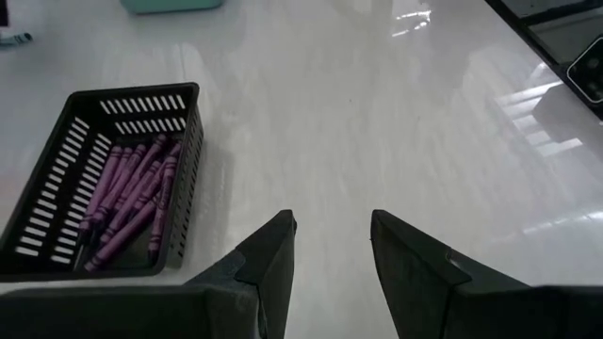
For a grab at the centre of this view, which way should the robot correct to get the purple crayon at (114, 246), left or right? left
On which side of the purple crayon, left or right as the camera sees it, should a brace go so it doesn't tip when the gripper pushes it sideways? left
